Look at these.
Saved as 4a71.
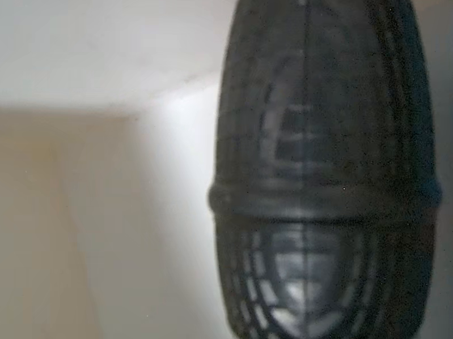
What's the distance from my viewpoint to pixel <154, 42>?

about 8.8 centimetres

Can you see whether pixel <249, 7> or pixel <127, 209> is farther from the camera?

pixel <127, 209>

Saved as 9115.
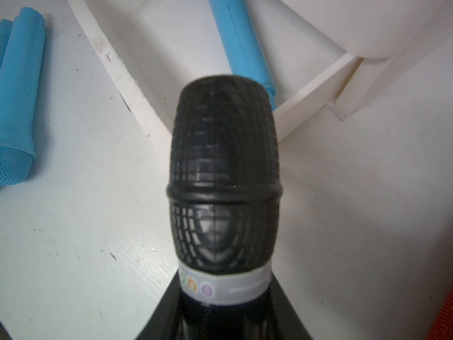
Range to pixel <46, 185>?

about 22.0 centimetres

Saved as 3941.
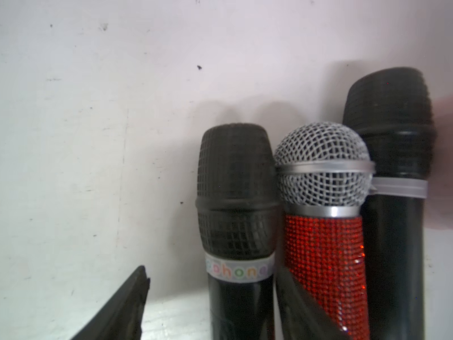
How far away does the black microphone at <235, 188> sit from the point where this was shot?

about 9.2 centimetres

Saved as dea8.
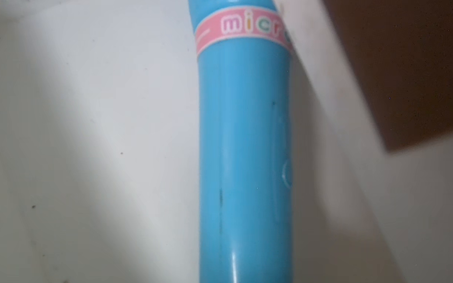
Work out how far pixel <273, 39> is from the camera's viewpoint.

about 8.2 centimetres

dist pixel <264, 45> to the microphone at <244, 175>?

about 3.9 centimetres

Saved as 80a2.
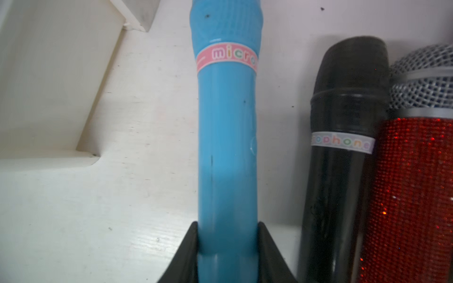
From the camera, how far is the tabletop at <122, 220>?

about 15.1 centimetres

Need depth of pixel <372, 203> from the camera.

about 10.8 centimetres

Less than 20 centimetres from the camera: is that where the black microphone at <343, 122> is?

yes

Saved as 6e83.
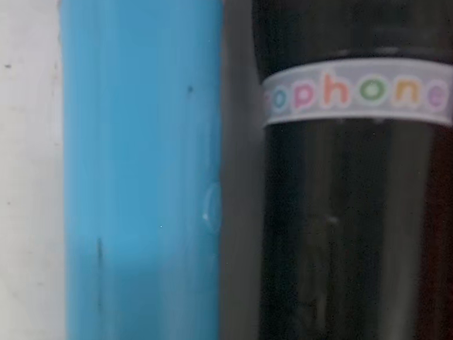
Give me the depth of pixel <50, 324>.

about 9.9 centimetres

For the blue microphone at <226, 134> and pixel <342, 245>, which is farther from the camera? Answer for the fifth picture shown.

pixel <342, 245>

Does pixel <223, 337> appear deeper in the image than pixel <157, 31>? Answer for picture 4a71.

yes

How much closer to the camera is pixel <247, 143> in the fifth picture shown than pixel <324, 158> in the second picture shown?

9.3 centimetres

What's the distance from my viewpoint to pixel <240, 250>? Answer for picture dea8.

about 7.1 centimetres

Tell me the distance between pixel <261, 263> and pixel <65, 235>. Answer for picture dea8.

about 10.3 centimetres

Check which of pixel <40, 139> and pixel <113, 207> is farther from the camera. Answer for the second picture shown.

pixel <40, 139>

